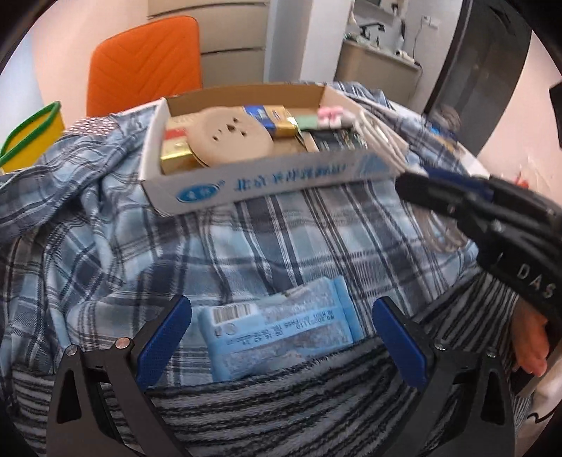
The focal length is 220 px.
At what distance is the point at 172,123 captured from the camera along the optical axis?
0.191 meters

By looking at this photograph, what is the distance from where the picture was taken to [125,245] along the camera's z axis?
138mm

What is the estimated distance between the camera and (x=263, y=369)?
8.8 centimetres

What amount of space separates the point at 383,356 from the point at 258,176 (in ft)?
0.475

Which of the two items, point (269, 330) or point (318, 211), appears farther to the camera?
point (318, 211)

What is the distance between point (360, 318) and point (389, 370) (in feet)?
0.149

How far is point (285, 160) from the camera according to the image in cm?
14.6

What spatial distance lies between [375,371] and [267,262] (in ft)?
0.314

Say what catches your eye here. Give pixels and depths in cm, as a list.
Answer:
- blue plaid shirt (246, 239): 15.0 cm
- pale blue tissue packet (281, 327): 9.5 cm
- grey striped towel (281, 404): 7.0 cm

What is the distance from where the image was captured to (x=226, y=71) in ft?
2.487

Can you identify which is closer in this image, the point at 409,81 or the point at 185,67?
the point at 185,67

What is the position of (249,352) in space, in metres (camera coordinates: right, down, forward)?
(-0.014, 0.055, 0.090)

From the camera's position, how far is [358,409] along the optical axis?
0.067 meters

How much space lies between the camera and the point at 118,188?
0.158 metres

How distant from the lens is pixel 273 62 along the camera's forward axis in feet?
3.823

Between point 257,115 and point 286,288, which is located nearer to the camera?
point 286,288

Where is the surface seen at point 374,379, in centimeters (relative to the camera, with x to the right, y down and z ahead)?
(4.7, 7.2, 8.3)

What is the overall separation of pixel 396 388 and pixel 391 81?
1.785 meters
